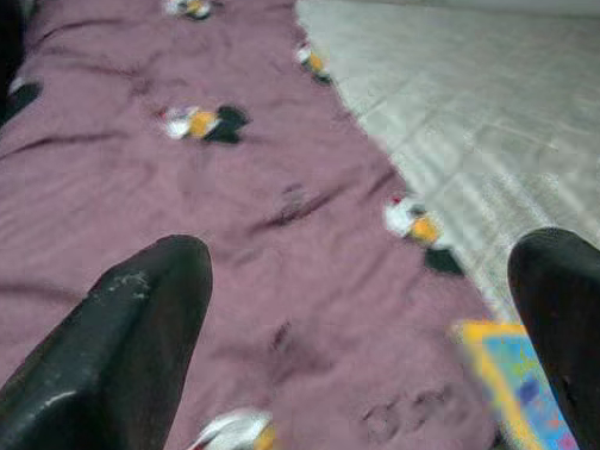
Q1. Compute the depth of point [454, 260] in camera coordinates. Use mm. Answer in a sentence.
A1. From the viewpoint of this photo, point [454, 260] is 508 millimeters away.

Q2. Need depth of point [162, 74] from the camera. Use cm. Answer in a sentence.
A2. Along the camera's viewing axis, point [162, 74] is 76.2 centimeters out.

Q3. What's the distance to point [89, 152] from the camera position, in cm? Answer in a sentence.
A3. From the viewpoint of this photo, point [89, 152] is 59.9 centimeters away.

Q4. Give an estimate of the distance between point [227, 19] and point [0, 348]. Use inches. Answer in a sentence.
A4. The straight-line distance between point [227, 19] and point [0, 348] is 30.7 inches.

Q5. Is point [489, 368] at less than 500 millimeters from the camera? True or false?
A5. true

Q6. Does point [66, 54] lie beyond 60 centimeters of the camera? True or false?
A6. true

